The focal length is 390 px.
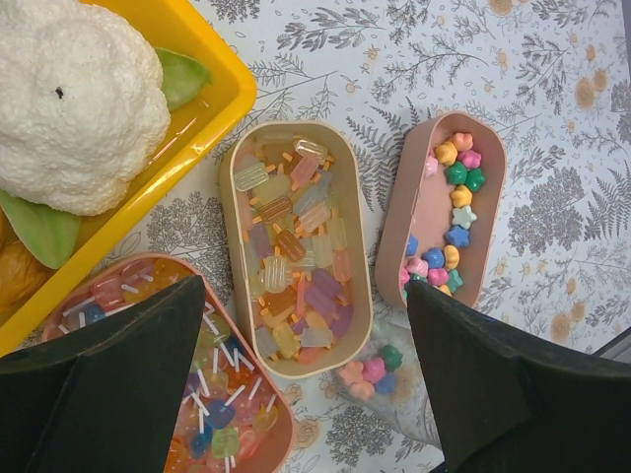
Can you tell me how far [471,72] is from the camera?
40.8 cm

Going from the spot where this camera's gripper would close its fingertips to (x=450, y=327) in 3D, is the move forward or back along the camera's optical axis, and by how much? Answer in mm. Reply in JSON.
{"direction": "back", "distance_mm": 45}

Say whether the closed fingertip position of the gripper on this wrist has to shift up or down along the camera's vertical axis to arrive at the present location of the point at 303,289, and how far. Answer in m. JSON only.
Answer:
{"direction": "down", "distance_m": 0.022}

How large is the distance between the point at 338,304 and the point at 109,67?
23.1 centimetres

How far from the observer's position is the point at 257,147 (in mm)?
289

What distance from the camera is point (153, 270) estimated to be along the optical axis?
0.256 m

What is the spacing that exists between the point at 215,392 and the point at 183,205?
13.9 centimetres

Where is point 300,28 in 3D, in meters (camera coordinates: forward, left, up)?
(0.323, 0.006, 0.178)

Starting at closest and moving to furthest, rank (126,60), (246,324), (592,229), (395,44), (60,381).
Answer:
1. (60,381)
2. (126,60)
3. (246,324)
4. (395,44)
5. (592,229)

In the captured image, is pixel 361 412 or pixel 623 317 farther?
pixel 623 317

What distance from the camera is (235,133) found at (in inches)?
11.93

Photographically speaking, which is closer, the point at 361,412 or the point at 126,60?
the point at 126,60

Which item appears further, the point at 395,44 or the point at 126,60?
the point at 395,44

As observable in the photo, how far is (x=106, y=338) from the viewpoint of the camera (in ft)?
0.281

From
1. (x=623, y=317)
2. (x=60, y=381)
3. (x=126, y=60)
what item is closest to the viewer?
(x=60, y=381)

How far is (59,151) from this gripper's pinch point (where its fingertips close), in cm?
14.0

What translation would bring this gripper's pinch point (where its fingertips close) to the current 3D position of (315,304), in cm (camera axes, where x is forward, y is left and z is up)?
(16.8, -0.8, -3.4)

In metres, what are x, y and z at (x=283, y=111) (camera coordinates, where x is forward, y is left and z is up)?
(0.320, 0.020, 0.106)

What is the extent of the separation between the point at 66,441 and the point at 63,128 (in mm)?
161

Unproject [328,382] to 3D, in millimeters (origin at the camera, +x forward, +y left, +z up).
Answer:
(349, -19, -129)

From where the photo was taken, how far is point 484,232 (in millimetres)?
377

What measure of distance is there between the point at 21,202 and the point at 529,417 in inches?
10.23

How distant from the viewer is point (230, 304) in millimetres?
307

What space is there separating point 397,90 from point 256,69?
0.140m

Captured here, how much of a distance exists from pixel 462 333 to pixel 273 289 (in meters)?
0.211

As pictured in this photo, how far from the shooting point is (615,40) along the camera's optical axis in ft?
1.706

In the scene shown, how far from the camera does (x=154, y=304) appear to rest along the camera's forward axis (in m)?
0.111
